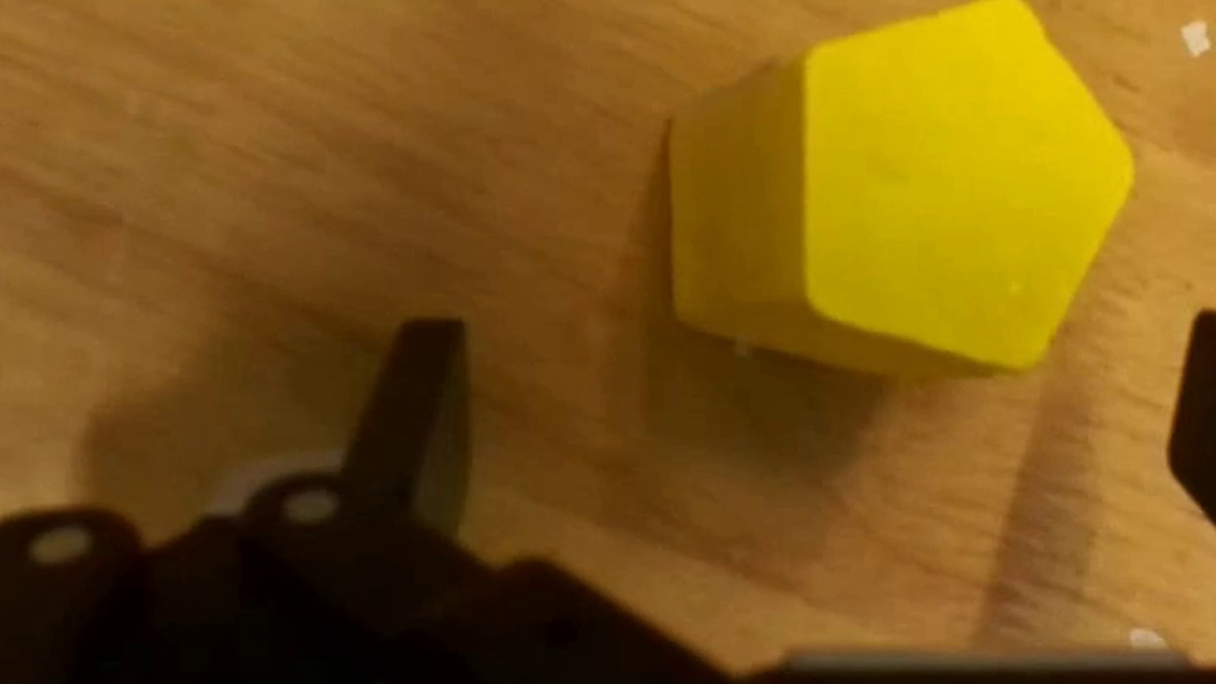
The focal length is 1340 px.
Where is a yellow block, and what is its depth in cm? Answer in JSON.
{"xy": [956, 186], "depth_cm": 13.9}
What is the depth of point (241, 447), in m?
0.162
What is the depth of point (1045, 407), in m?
0.189
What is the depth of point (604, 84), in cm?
17.7
